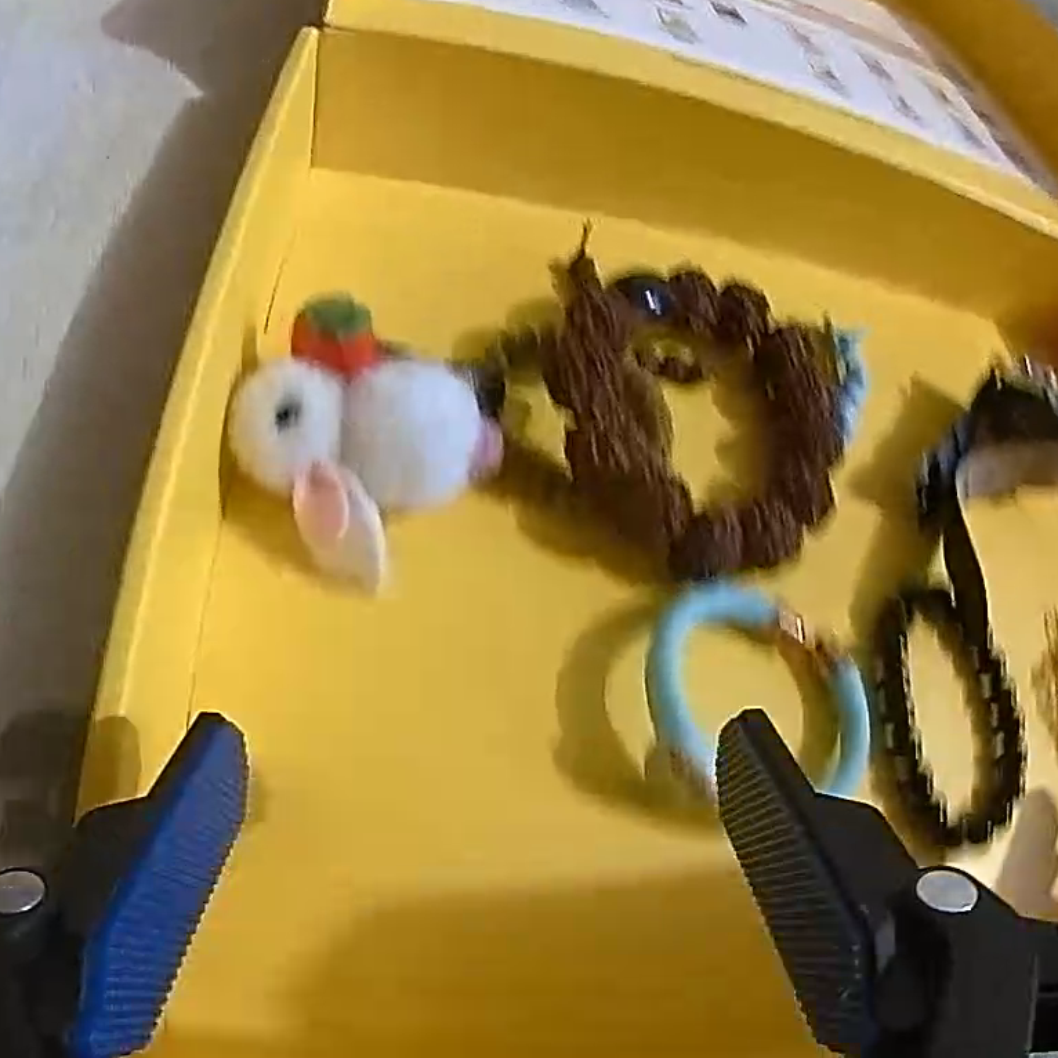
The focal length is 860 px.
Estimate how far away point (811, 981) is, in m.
0.08
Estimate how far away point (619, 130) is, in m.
0.24
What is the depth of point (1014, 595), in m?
0.23
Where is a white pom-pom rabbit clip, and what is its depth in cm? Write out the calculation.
Location: (359, 433)
Edge pixels: (276, 361), (428, 508)
Size in pixels = √((428 - 276)² + (508 - 361)²) = 211 px
Real size ≈ 4.8 cm
Distance = focal length × real size / size in pixels = 860 × 4.8 / 211 = 19.6 cm
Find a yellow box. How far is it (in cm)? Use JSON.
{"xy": [459, 906], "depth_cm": 16.9}
